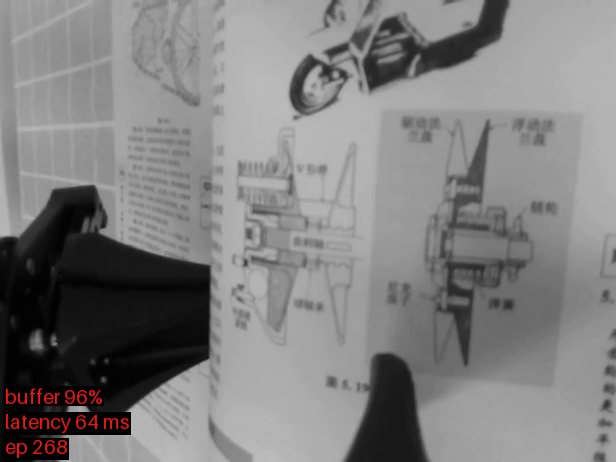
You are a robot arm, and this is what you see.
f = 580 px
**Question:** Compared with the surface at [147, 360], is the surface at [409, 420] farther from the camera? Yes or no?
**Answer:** No

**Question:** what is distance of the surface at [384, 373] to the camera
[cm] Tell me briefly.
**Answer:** About 10.6 cm.

